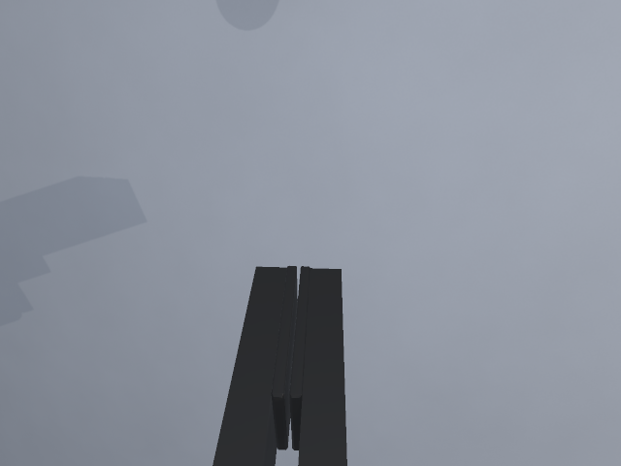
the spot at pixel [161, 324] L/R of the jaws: left
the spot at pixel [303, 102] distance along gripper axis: 11 centimeters
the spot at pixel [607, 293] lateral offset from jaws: right 14 centimeters
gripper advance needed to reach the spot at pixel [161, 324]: 9 centimeters
